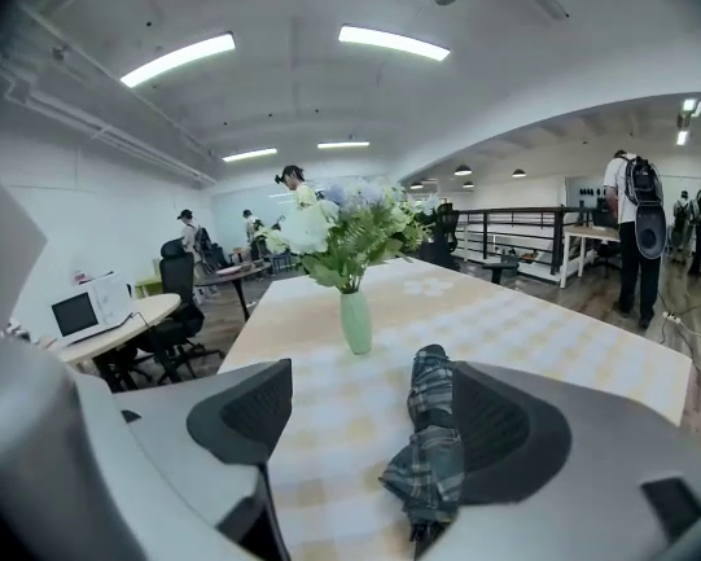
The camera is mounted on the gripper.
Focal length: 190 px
**I want to know how far the umbrella at column 429, row 443 is from the spot at pixel column 356, row 130. Round it.**
about 675 centimeters

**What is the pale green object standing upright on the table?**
It is a vase.

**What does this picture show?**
A gripper reaches over a table with a checked covering, where a folded plaid umbrella lies near a vase of flowers, with people and desks in the room behind.

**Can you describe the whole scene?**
This is a large indoor workspace with white walls, a dark wood-look floor and bright ceiling lights. In front, a two-fingered gripper is over a checked tabletop that holds a folded plaid umbrella and a vase of flowers. Several people stand around the room among other tables and office chairs, and a white microwave-like appliance sits on a table to the left.

**Compare the depth of the spot at pixel column 248, row 104 and the umbrella at column 429, row 443; which is closer to the camera?**
the umbrella at column 429, row 443

